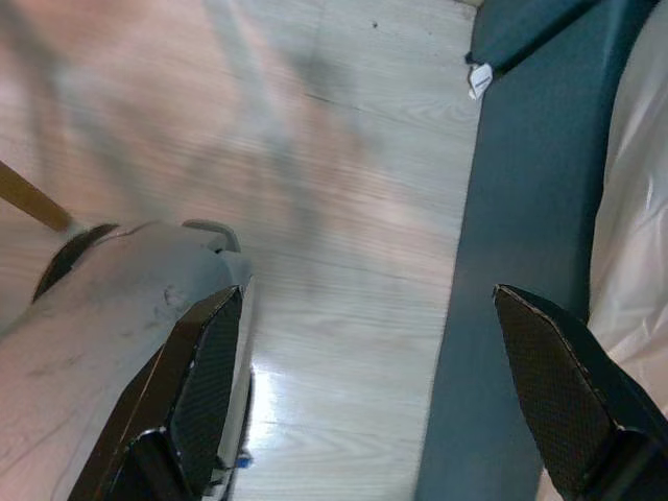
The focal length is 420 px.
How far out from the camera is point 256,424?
1.839ft

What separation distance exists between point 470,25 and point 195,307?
2.143ft

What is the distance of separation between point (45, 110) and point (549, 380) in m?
0.61

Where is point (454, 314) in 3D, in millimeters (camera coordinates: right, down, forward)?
(168, 96, 592)

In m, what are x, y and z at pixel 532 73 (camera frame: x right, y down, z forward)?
(0.241, -0.209, 0.512)

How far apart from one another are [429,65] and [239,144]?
0.961 feet

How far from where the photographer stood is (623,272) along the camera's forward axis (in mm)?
306

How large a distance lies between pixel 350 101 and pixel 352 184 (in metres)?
0.11

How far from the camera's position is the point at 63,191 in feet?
1.69

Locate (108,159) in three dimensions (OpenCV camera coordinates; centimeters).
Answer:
(-28.2, -10.8, 52.6)

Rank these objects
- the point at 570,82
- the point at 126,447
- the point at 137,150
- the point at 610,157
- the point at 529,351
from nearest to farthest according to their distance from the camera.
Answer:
the point at 126,447 < the point at 529,351 < the point at 610,157 < the point at 570,82 < the point at 137,150

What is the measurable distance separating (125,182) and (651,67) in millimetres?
545

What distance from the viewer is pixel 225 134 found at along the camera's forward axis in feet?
1.82

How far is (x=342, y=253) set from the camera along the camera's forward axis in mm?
587

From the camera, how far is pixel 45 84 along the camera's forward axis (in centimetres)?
51.4

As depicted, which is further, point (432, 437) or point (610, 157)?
point (432, 437)

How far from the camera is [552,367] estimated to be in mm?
84

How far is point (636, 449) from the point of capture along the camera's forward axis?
0.216 ft

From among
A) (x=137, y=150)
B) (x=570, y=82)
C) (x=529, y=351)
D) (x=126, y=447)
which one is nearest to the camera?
(x=126, y=447)

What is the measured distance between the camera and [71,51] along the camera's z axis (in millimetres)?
517

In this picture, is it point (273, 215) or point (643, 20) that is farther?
point (273, 215)

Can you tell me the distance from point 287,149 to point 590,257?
0.38 metres

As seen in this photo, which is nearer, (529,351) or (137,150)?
(529,351)
